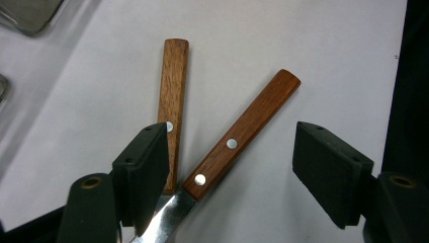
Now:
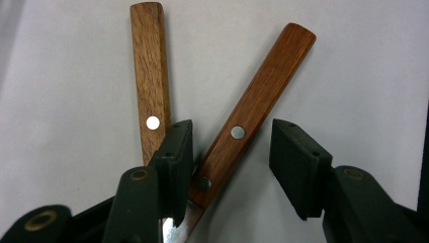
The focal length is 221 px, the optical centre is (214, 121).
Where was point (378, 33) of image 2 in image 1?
[350, 87]
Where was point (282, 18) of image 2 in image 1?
[278, 65]
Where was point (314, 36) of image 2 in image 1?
[299, 81]
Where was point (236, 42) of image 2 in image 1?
[240, 77]
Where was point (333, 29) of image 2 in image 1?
[315, 79]
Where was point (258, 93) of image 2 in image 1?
[252, 116]
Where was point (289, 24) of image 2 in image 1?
[282, 70]
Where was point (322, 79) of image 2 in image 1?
[303, 114]
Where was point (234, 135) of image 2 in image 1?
[229, 145]
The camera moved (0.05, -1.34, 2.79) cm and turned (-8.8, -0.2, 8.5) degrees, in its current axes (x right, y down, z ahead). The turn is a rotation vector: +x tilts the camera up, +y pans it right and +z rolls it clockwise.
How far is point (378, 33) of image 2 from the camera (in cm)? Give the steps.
Same point in image 1: (350, 87)
Lens distortion: small
Without the rotation = (350, 87) rotated by (8.8, 0.2, -8.5) degrees = (348, 30)
Disparity in x = 348 - 378 = -30 px
Pixels from centre = 348 - 214 = 134 px
Depth = (focal length · move right - pixels from centre · move ahead) / disparity = (221 · 0.05 - 134 · 2.79) / (-30) = (11.05 - 373.86) / (-30) = -362.81 / (-30) = 12.1 cm
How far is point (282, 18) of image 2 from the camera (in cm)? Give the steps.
Same point in image 1: (278, 65)
Lens distortion: small
Without the rotation = (278, 65) rotated by (8.8, 0.2, -8.5) degrees = (270, 17)
Disparity in x = 270 - 282 = -12 px
Pixels from centre = 270 - 214 = 56 px
Depth = (focal length · move right - pixels from centre · move ahead) / disparity = (221 · 0.05 - 56 · 2.79) / (-12) = (11.05 - 156.24) / (-12) = -145.19 / (-12) = 12.1 cm
